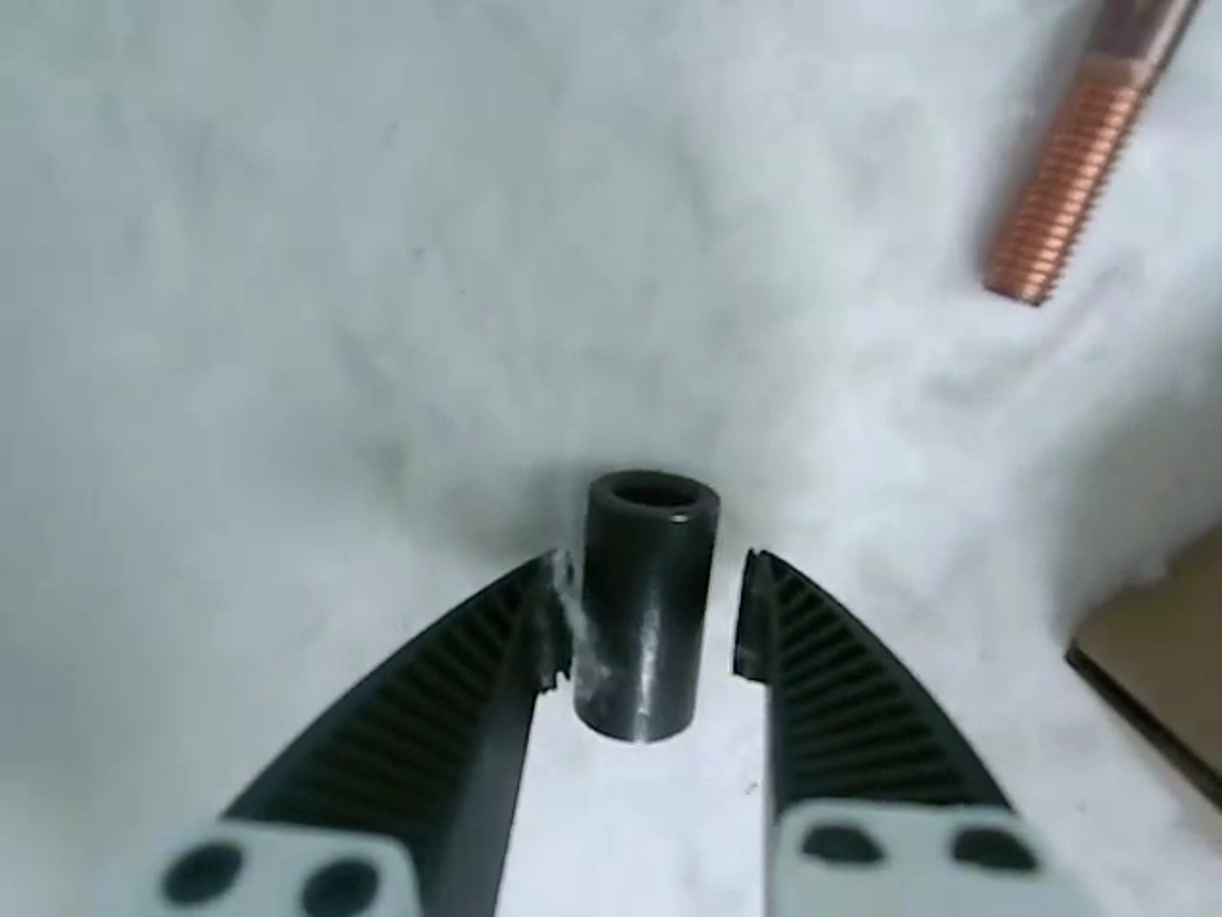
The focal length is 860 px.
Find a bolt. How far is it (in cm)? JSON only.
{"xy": [1070, 165], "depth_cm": 10.7}
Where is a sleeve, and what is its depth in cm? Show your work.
Pixel: (652, 614)
Edges: (621, 741), (655, 469)
Size in the image = sqrt((655 - 621)^2 + (741 - 469)^2) = 274 px
Actual size ≈ 4.0 cm
Distance from the camera = focal length * actual size / size in the image = 860 * 4.0 / 274 = 12.6 cm
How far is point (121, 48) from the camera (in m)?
0.106
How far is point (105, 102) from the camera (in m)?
0.109
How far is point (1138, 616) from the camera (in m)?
0.130
